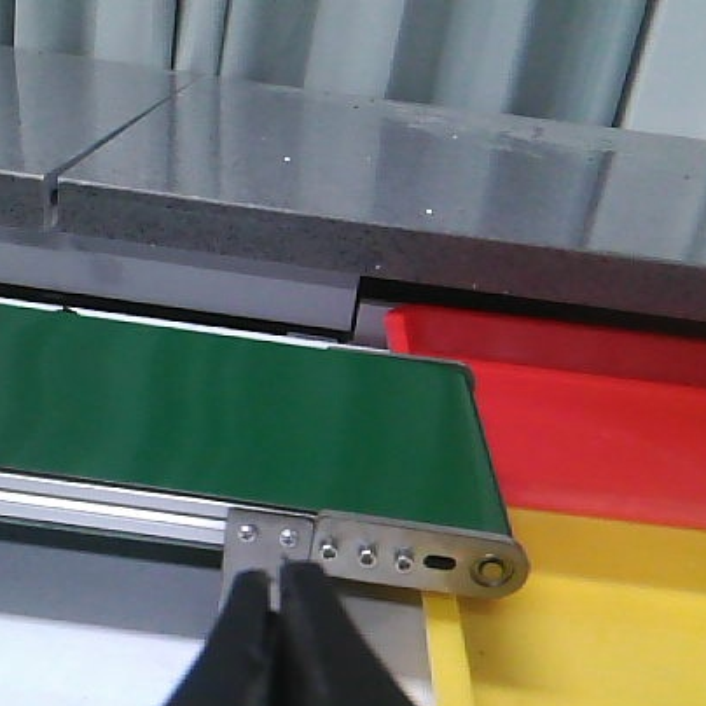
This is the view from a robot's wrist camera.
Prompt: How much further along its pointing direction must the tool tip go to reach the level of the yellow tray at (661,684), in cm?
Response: ~19.7 cm.

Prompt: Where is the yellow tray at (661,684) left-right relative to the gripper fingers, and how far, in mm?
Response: Right 157 mm.

